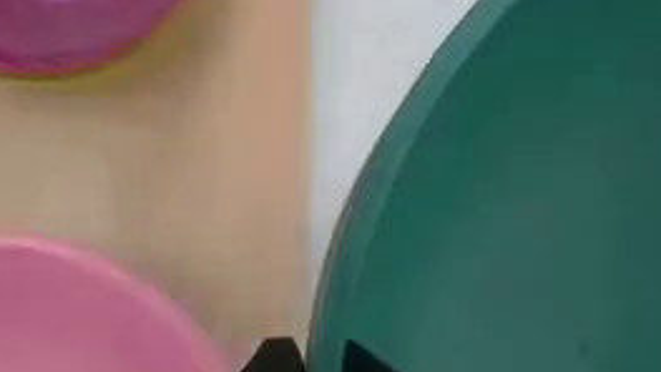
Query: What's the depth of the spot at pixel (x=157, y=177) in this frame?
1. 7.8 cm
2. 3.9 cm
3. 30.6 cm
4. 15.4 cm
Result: 3
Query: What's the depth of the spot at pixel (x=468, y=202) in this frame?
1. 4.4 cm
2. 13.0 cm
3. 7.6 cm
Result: 2
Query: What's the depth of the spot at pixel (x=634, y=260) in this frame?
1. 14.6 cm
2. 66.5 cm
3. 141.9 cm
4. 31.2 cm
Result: 1
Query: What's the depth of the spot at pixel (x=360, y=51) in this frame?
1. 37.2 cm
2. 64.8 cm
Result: 1
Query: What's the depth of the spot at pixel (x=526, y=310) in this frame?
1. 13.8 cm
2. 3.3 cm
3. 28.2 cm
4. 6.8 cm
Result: 1
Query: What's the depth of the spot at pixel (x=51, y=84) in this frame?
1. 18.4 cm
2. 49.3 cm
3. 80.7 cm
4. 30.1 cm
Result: 4
